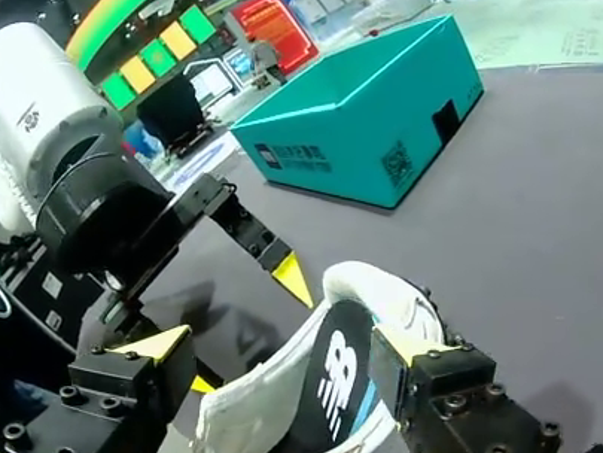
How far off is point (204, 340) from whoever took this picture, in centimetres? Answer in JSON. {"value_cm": 37.7}
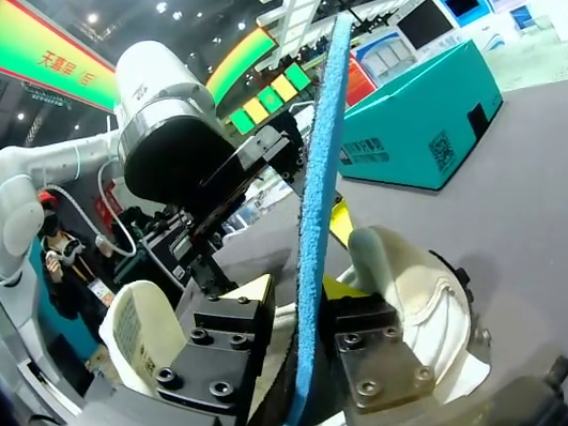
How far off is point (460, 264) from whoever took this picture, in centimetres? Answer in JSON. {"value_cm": 15.1}
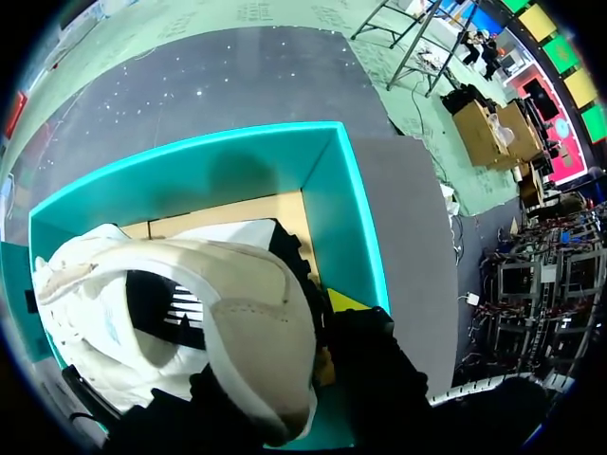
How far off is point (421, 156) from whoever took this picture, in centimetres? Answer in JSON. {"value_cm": 33.5}
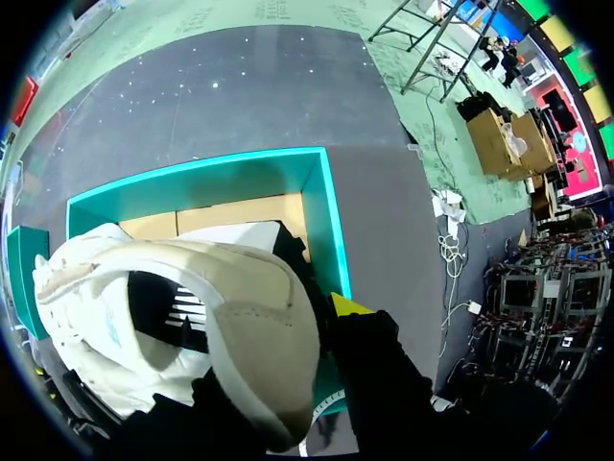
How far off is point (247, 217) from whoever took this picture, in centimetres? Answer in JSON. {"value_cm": 30.3}
